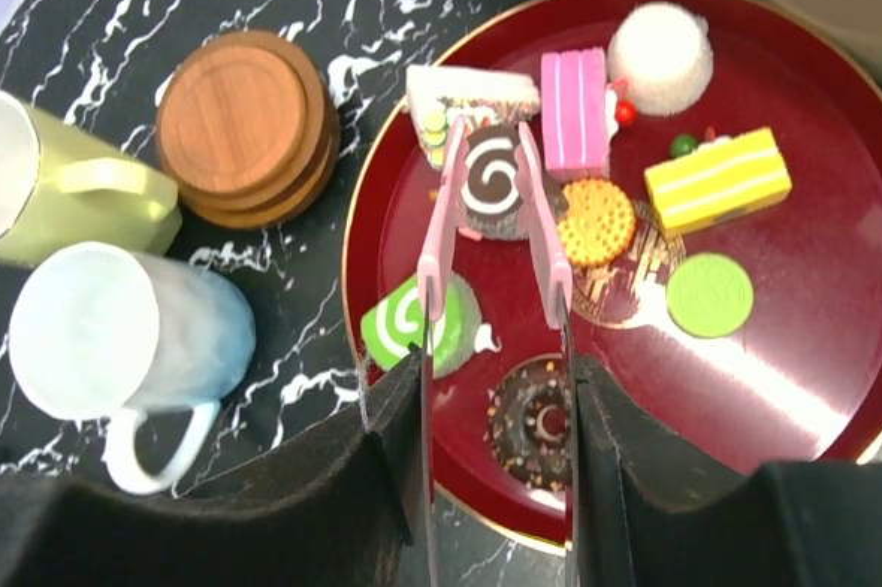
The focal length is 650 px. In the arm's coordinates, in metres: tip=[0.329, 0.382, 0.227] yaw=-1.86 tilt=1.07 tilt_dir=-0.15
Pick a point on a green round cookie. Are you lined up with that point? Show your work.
Green round cookie: pixel (709, 284)
Where the gripper would land if lowered straight down: (602, 393)
Offset right in the picture ≈ 0.058 m
Offset up in the picture ≈ 0.055 m
Picture right, in the arm's axes = (cos(yaw), sin(yaw)) = (cos(-1.86), sin(-1.86)) = (-0.285, -0.958)
Picture up, in the arm's axes = (-sin(yaw), cos(yaw)) = (0.958, -0.285)
Move = offset right · picture right + offset up · picture up = 0.058 · (-0.285, -0.958) + 0.055 · (0.958, -0.285) = (0.036, -0.071) m
Target = tip + move = (0.329, 0.382) + (0.036, -0.071) = (0.365, 0.311) m
Length of the move = √(0.036² + (-0.071)²) = 0.080 m
Lined up (within 0.02 m)? 0.080 ≥ 0.02, so no
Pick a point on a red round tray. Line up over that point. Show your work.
Red round tray: pixel (788, 392)
Where the gripper would land if lowered straight down: (602, 393)
Offset right in the picture ≈ 0.094 m
Offset up in the picture ≈ 0.000 m
Picture right, in the arm's axes = (cos(yaw), sin(yaw)) = (cos(-1.86), sin(-1.86)) = (-0.285, -0.958)
Picture up, in the arm's axes = (-sin(yaw), cos(yaw)) = (0.958, -0.285)
Move = offset right · picture right + offset up · picture up = 0.094 · (-0.285, -0.958) + 0.000 · (0.958, -0.285) = (-0.027, -0.090) m
Target = tip + move = (0.329, 0.382) + (-0.027, -0.090) = (0.302, 0.292) m
Length of the move = √((-0.027)² + (-0.090)²) = 0.094 m
Lined up already (within 0.02 m)? 0.094 ≥ 0.02, so no
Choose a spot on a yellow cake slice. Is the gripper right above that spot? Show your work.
Yellow cake slice: pixel (722, 182)
Where the gripper would land if lowered straight down: (602, 393)
Offset right in the picture ≈ 0.066 m
Offset up in the picture ≈ 0.101 m
Picture right, in the arm's axes = (cos(yaw), sin(yaw)) = (cos(-1.86), sin(-1.86)) = (-0.285, -0.958)
Picture up, in the arm's axes = (-sin(yaw), cos(yaw)) = (0.958, -0.285)
Move = offset right · picture right + offset up · picture up = 0.066 · (-0.285, -0.958) + 0.101 · (0.958, -0.285) = (0.078, -0.092) m
Target = tip + move = (0.329, 0.382) + (0.078, -0.092) = (0.407, 0.290) m
Length of the move = √(0.078² + (-0.092)²) = 0.121 m
Lined up (within 0.02 m)? 0.121 ≥ 0.02, so no
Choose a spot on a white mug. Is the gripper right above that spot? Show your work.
White mug: pixel (132, 324)
Where the gripper would land if lowered straight down: (602, 393)
Offset right in the picture ≈ -0.230 m
Offset up in the picture ≈ 0.035 m
Picture right, in the arm's axes = (cos(yaw), sin(yaw)) = (cos(-1.86), sin(-1.86)) = (-0.285, -0.958)
Picture up, in the arm's axes = (-sin(yaw), cos(yaw)) = (0.958, -0.285)
Move = offset right · picture right + offset up · picture up = -0.230 · (-0.285, -0.958) + 0.035 · (0.958, -0.285) = (0.099, 0.210) m
Target = tip + move = (0.329, 0.382) + (0.099, 0.210) = (0.428, 0.592) m
Length of the move = √(0.099² + 0.210²) = 0.232 m
Lined up (within 0.02 m)? 0.232 ≥ 0.02, so no
